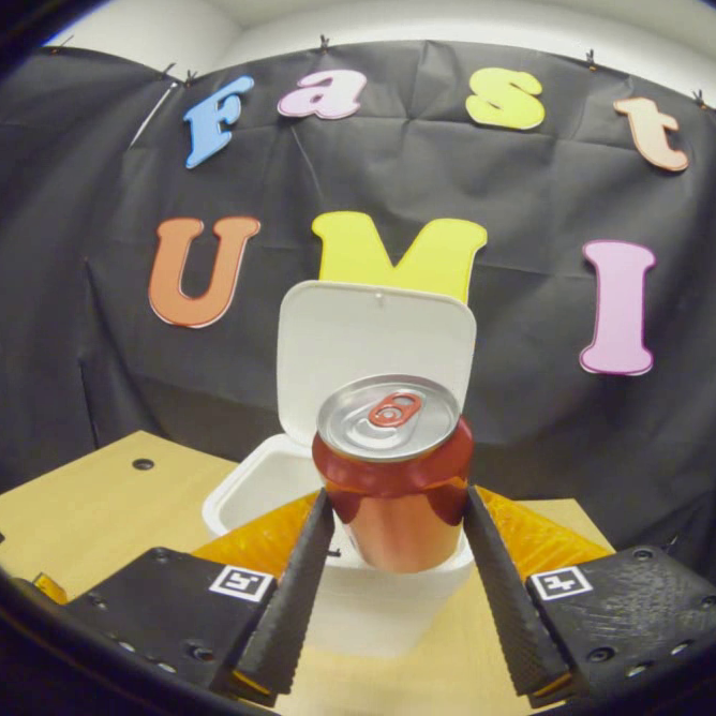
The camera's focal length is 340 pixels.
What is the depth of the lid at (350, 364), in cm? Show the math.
True span ≈ 19.5 cm
Edge pixels: (277, 361), (469, 369)
Apparent span = √((469 − 277)² + (369 − 361)²) = 192 px
Distance from the camera = focal length × true span ÷ apparent span = 340 × 19.5 ÷ 192 = 34.5 cm
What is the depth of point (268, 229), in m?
0.682
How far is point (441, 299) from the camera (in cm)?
32.2
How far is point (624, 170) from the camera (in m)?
0.557
